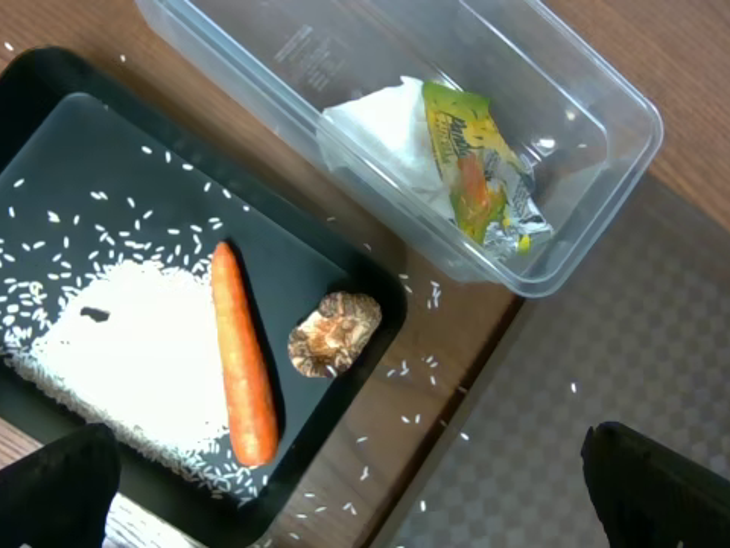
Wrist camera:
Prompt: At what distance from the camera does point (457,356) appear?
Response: roughly 343 millimetres

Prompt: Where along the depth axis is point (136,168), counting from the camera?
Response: roughly 319 millimetres

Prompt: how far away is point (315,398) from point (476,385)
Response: roughly 111 millimetres

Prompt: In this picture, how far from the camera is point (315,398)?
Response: roughly 323 millimetres

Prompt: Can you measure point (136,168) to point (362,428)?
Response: roughly 227 millimetres

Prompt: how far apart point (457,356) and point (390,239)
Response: roughly 93 millimetres

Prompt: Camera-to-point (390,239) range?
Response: roughly 342 millimetres

